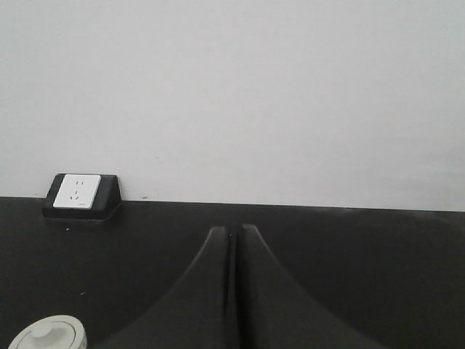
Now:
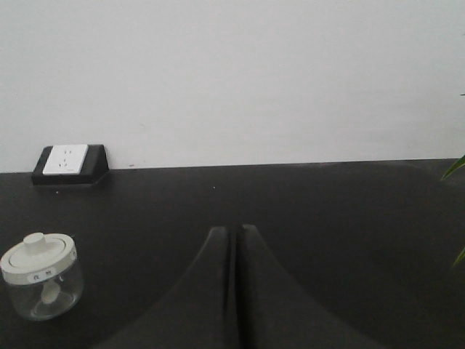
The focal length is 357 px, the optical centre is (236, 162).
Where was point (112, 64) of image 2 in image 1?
[130, 96]
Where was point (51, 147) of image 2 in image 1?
[62, 175]
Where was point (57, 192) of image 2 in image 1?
[68, 229]
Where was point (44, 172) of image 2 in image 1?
[55, 205]
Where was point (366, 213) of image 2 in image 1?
[394, 285]
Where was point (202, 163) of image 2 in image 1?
[218, 199]
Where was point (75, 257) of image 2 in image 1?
[85, 348]
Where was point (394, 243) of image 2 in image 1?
[425, 331]
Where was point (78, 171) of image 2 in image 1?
[89, 206]
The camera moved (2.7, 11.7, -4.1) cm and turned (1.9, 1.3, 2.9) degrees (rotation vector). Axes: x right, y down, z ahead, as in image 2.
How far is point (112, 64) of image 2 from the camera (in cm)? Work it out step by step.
Same point in image 1: (130, 96)
Lens distortion: small
Without the rotation = (130, 96) rotated by (-1.9, -1.3, -2.9) degrees = (119, 113)
Disparity in y = 113 - 64 = 49 px
Pixels from centre = 113 - 162 = -49 px
Depth = (focal length × move down - pixels from centre × move ahead) / disparity = (357 × 11.7 - (-49) × (-4.1)) / 49 = (4176.9 - 200.9) / 49 = 3976 / 49 = 81.1 cm
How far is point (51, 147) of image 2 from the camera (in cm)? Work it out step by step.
Same point in image 1: (62, 175)
Lens distortion: small
Without the rotation = (62, 175) rotated by (-1.9, -1.3, -2.9) degrees = (53, 196)
Disparity in y = 196 - 147 = 49 px
Pixels from centre = 196 - 162 = 34 px
Depth = (focal length × move down - pixels from centre × move ahead) / disparity = (357 × 11.7 - 34 × (-4.1)) / 49 = (4176.9 - (-139.4)) / 49 = 4316.3 / 49 = 88.1 cm
